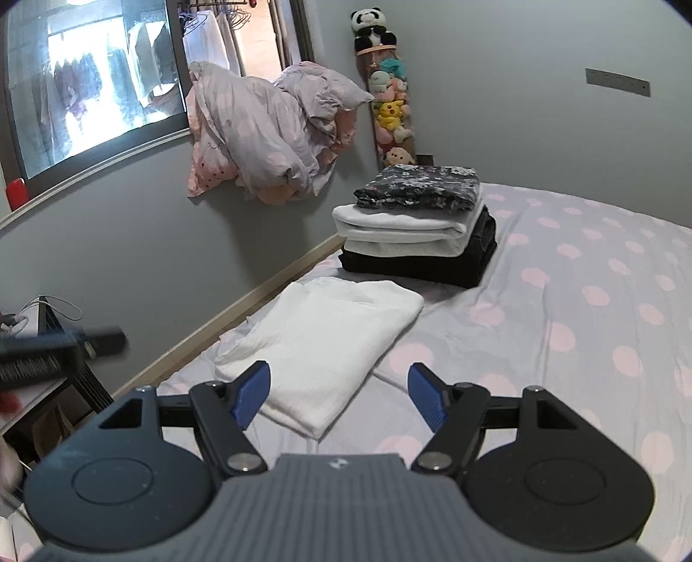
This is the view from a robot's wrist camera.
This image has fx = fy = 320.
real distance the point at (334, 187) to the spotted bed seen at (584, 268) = 59.0 in.
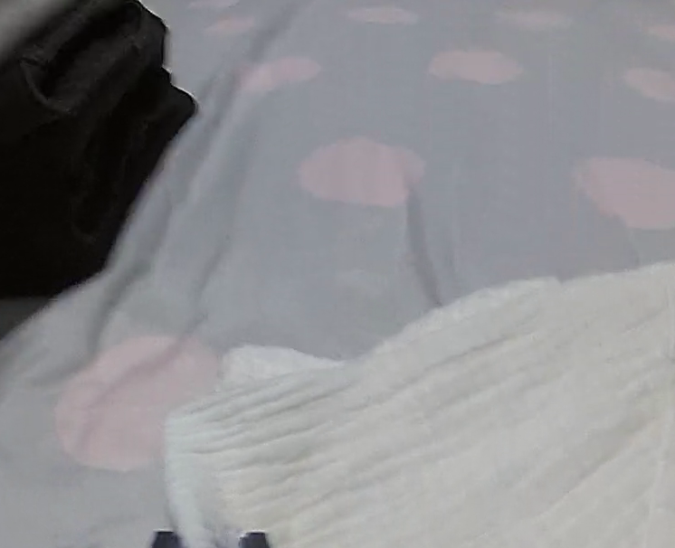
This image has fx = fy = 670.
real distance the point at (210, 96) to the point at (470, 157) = 8.2 in.
